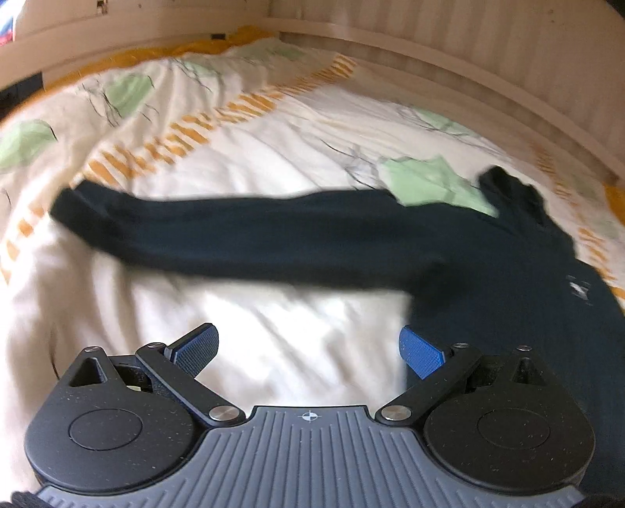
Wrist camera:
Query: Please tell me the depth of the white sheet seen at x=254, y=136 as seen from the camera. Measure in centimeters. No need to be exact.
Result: 40 centimeters.
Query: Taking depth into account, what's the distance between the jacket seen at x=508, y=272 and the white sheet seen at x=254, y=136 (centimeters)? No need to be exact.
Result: 39 centimeters.
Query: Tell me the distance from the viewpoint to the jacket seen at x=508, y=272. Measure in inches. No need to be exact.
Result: 11 inches.
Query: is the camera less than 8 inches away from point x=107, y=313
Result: Yes.
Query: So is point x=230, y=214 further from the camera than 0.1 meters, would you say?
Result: Yes.
